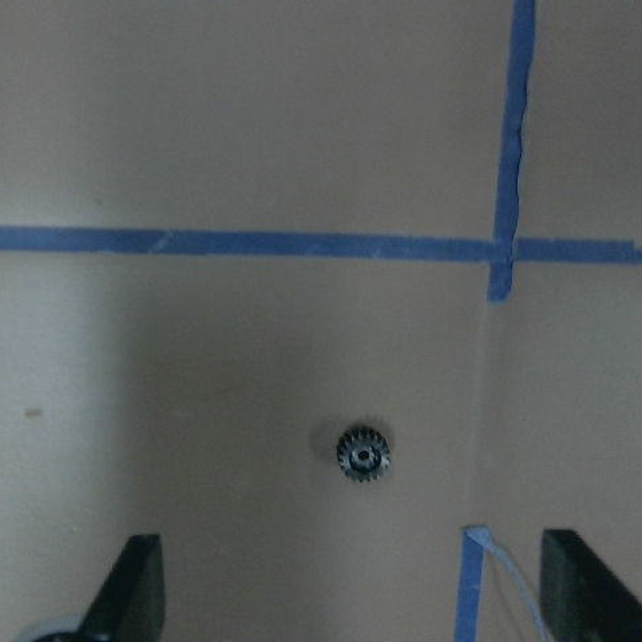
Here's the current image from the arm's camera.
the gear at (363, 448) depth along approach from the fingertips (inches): 3.3
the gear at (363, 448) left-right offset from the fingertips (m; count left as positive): -0.013
